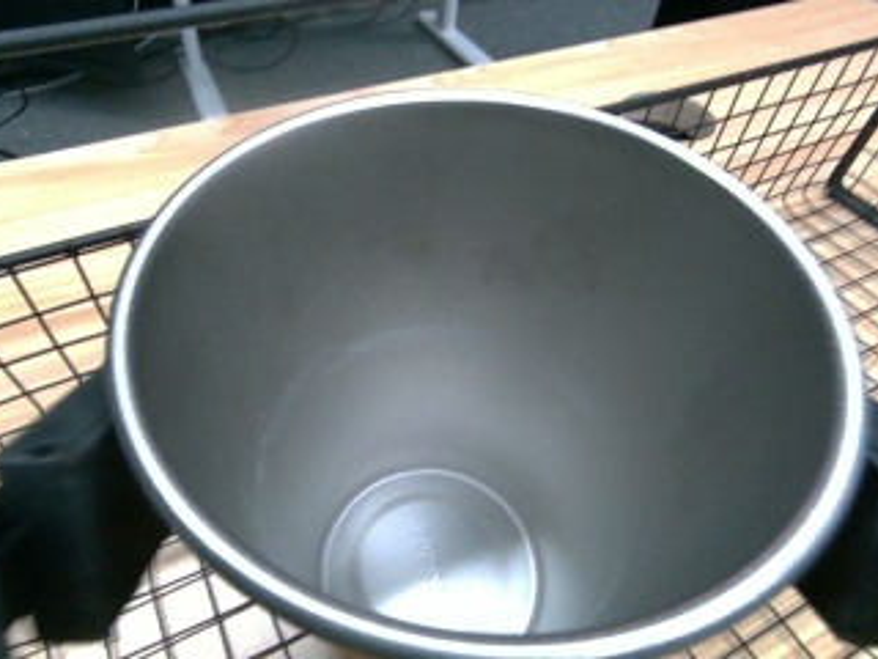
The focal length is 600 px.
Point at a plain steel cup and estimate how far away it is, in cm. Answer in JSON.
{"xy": [487, 361], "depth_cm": 13.0}
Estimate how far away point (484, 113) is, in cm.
9.0
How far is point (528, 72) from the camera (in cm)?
34.1
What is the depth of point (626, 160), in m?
0.087
